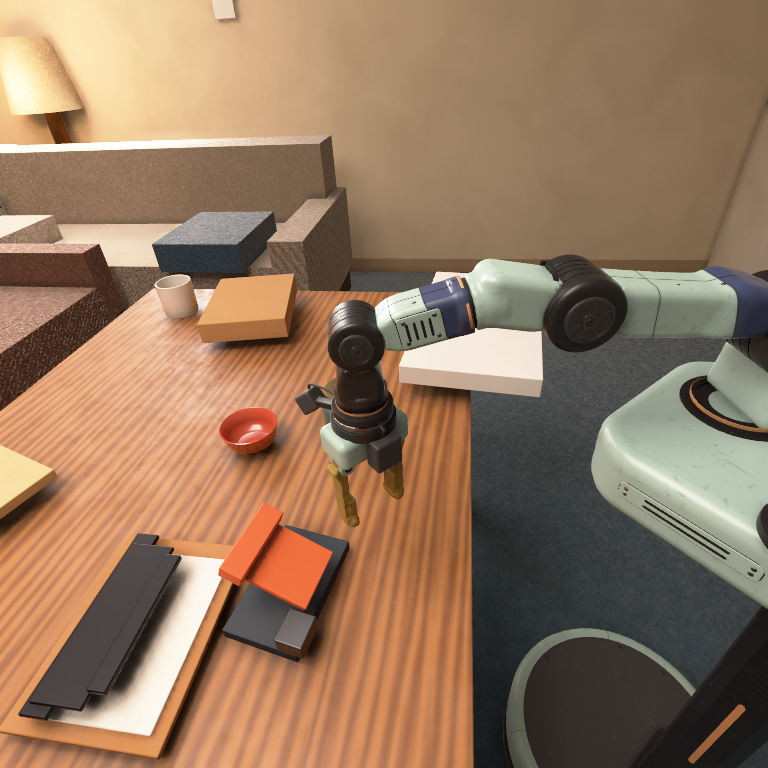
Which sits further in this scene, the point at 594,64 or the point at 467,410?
the point at 594,64

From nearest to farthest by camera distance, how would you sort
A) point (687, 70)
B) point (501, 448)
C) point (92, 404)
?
1. point (92, 404)
2. point (501, 448)
3. point (687, 70)

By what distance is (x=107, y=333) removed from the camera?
4.008 ft

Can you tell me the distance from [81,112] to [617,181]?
3.44 metres

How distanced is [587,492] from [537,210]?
6.657 feet

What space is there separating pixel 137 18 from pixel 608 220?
3061mm

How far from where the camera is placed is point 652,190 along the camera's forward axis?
2.89 meters

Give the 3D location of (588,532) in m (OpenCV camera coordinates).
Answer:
(0.679, 0.493, 1.575)

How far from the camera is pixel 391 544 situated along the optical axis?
2.192ft

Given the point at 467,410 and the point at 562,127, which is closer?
the point at 467,410

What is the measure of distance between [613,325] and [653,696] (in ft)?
3.27

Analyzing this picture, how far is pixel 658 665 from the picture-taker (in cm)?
105.5

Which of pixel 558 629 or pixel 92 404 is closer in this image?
pixel 92 404

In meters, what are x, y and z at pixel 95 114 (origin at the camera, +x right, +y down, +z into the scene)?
(-1.875, -1.752, 3.085)

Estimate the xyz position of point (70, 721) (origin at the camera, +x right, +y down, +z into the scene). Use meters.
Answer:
(-0.322, 0.347, 0.488)

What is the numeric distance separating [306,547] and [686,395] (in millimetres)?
492

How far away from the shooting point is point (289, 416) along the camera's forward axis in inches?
35.85

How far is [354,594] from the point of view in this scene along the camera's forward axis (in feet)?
2.00

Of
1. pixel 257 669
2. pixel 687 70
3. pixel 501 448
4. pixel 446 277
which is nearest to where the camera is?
pixel 257 669

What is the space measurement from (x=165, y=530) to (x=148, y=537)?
6.2cm

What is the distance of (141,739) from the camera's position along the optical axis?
0.47 m

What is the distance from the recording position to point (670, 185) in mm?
2858

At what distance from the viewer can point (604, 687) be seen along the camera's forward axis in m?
1.02
